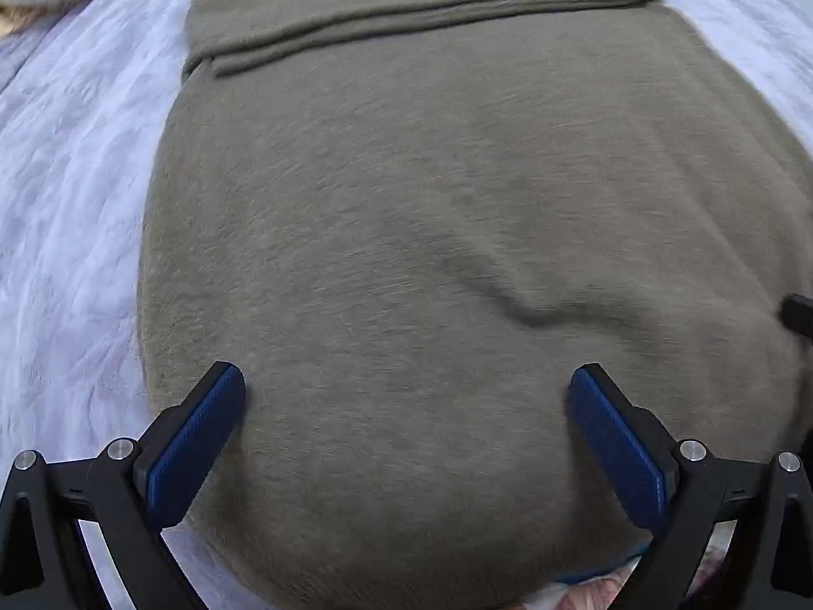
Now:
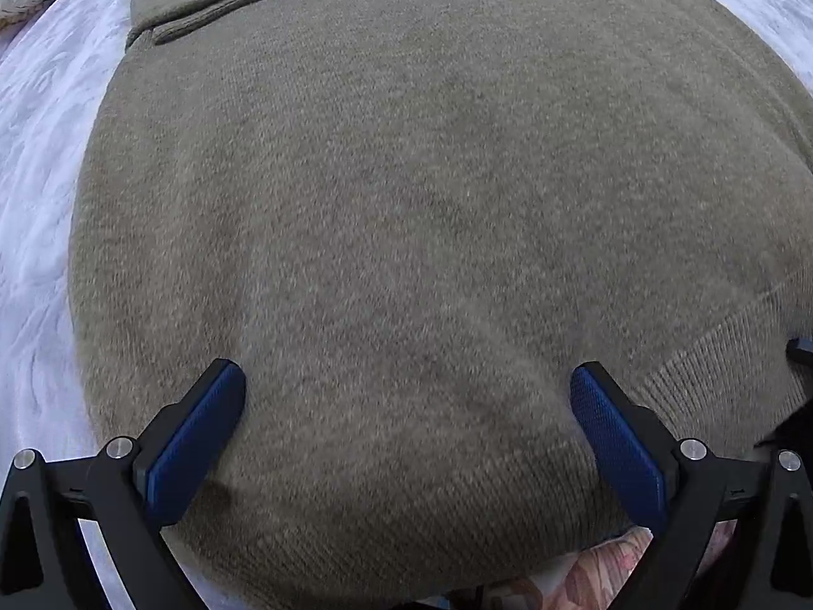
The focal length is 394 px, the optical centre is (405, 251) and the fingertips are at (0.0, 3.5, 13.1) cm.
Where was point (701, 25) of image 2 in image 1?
[736, 116]
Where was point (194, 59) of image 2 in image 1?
[260, 105]
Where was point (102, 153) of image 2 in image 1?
[170, 199]
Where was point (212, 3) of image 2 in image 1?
[276, 42]
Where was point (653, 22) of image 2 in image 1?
[693, 116]
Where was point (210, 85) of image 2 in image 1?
[281, 143]
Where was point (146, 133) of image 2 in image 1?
[215, 184]
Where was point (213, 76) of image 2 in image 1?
[284, 133]
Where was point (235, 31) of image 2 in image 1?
[302, 81]
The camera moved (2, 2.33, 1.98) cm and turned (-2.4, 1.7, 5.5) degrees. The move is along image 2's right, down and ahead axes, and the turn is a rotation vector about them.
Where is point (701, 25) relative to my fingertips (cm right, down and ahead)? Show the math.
In image 1: (736, 116)
Lens distortion: too large to triangulate
Depth ~ 16.0 cm
Right of the camera ~ 18.3 cm
Down from the camera ~ -13.9 cm
Offset = (right, down, depth) - fingertips = (18.3, -13.9, 16.0) - (0.0, 3.5, 13.1) = (18.3, -17.4, 2.9) cm
Between the fingers? no
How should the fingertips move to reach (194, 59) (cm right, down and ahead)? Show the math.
In image 1: (260, 105)
Lens distortion: too large to triangulate
Depth ~ 17.0 cm
Right of the camera ~ -11.3 cm
Down from the camera ~ -10.3 cm
Offset = (right, down, depth) - fingertips = (-11.3, -10.3, 17.0) - (0.0, 3.5, 13.1) = (-11.3, -13.8, 3.9) cm
Between the fingers? no
